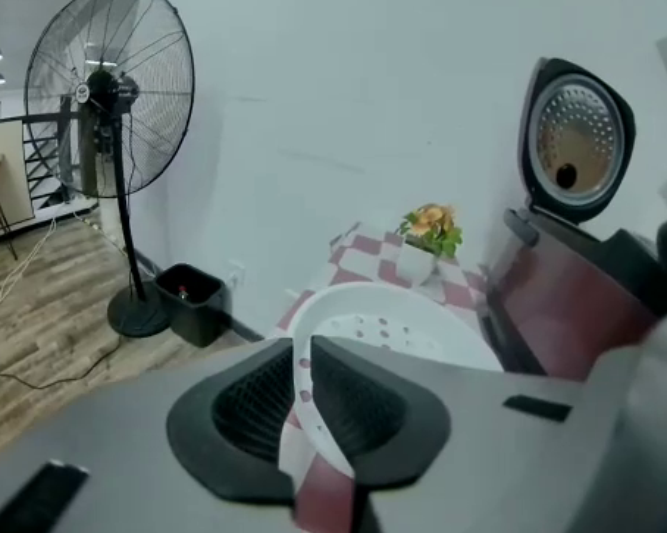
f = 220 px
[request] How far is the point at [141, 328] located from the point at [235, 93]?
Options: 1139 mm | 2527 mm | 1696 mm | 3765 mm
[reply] 1139 mm
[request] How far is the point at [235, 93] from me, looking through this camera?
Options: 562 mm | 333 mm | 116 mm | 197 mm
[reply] 562 mm
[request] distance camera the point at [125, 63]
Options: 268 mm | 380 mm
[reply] 380 mm
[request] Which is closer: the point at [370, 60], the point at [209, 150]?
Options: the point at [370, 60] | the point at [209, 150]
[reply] the point at [370, 60]
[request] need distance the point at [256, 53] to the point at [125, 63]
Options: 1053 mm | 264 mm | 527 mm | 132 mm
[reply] 527 mm
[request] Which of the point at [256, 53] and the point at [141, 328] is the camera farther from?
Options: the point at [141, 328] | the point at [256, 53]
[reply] the point at [141, 328]
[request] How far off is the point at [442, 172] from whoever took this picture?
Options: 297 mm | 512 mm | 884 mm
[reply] 512 mm
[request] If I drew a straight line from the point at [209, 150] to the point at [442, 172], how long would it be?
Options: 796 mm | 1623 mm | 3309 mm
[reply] 796 mm
